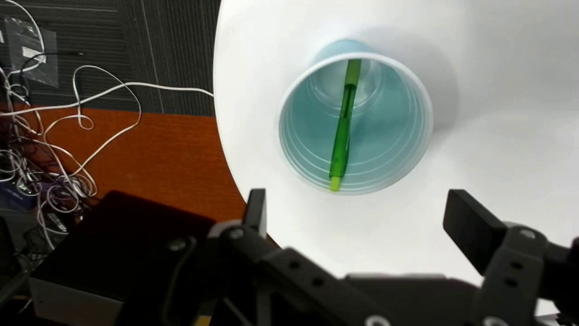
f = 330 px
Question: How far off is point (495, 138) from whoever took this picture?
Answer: 314 mm

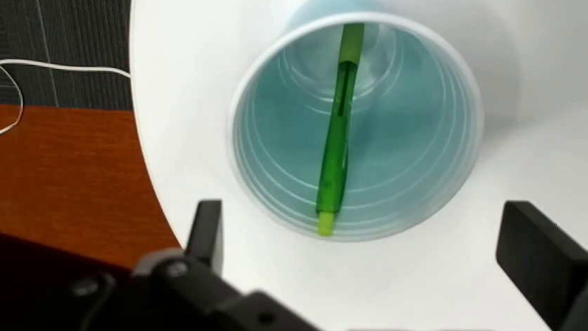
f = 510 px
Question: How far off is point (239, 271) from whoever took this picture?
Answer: 380 mm

